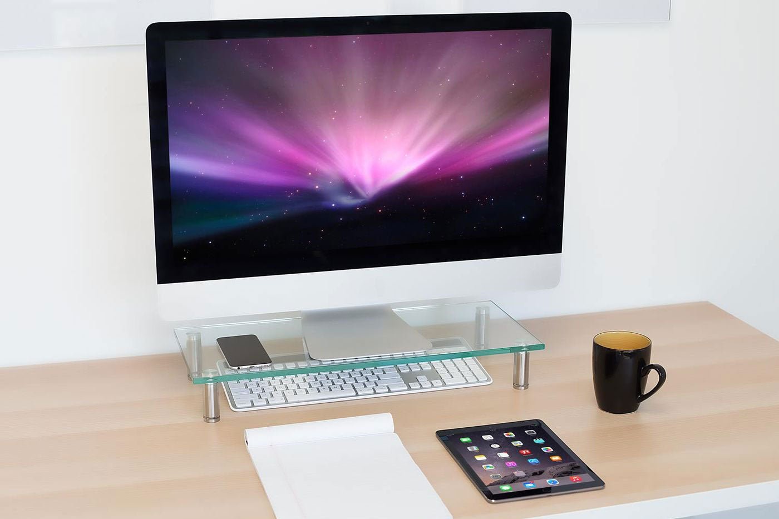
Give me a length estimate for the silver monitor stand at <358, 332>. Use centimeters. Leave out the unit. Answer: 19.3
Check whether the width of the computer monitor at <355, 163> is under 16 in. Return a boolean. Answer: false
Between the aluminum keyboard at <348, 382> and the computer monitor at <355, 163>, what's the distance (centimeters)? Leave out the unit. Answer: 34.9
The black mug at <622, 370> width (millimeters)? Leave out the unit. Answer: 108
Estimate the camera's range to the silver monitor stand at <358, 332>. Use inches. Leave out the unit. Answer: 85.6
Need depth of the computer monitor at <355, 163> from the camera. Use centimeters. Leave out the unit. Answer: 210.9
